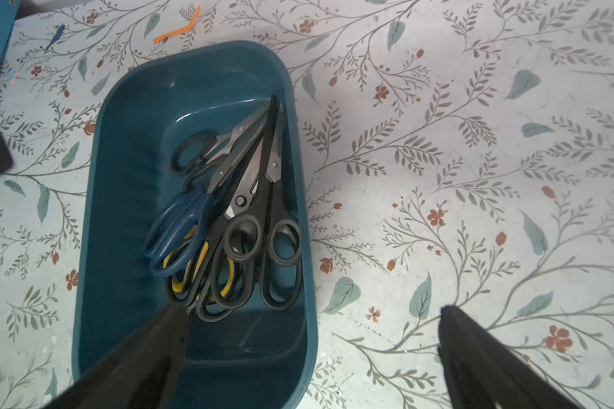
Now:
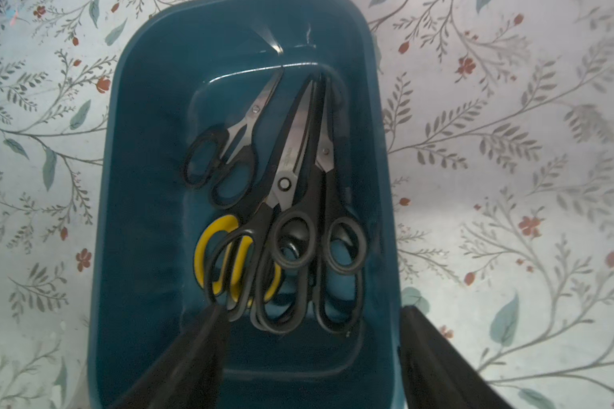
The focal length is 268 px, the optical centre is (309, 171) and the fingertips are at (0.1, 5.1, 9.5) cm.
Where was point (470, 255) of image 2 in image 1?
[391, 245]
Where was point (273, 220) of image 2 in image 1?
[227, 225]
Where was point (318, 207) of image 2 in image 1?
[265, 212]
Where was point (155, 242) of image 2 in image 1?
[131, 256]
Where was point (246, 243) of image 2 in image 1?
[205, 249]
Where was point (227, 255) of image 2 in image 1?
[190, 260]
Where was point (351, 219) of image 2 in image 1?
[292, 221]
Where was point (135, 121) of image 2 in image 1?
[112, 157]
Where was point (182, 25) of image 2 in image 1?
[153, 76]
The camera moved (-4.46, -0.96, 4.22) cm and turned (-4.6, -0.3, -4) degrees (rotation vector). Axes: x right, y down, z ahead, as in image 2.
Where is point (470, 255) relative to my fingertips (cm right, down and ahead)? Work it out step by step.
Match in image 1: (391, 245)
Lens distortion: small
With the camera's turn undone = (391, 245) rotated by (4.6, 0.3, 4) degrees = (386, 228)
Parallax in x = 386 - 470 = -84 px
Pixels from centre = 386 - 309 = 77 px
Depth = (focal length · move right - pixels from centre · move ahead) / parallax = (268 · (-4.46) - 77 · 4.22) / (-84) = (-1195.28 - 324.94) / (-84) = -1520.22 / (-84) = 18.1 cm
Right of the camera ≈ 10.9 cm
Down from the camera ≈ 5.3 cm
Offset = (right, down, depth) - fingertips = (10.9, 5.3, 18.1) - (0.1, 5.1, 9.5) = (10.8, 0.2, 8.6) cm
Would closing now pinch that exact spot? no
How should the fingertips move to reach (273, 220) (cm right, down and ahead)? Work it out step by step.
Match in image 1: (227, 225)
Lens distortion: small
With the camera's turn undone = (227, 225) rotated by (4.6, 0.3, 4) degrees = (227, 197)
Parallax in x = 227 - 273 = -46 px
Pixels from centre = 227 - 309 = -82 px
Depth = (focal length · move right - pixels from centre · move ahead) / parallax = (268 · (-4.46) - (-82) · 4.22) / (-46) = (-1195.28 - (-346.04)) / (-46) = -849.24 / (-46) = 18.5 cm
Right of the camera ≈ -2.5 cm
Down from the camera ≈ 3.2 cm
Offset = (right, down, depth) - fingertips = (-2.5, 3.2, 18.5) - (0.1, 5.1, 9.5) = (-2.6, -1.9, 9.0) cm
Would closing now pinch that exact spot? no
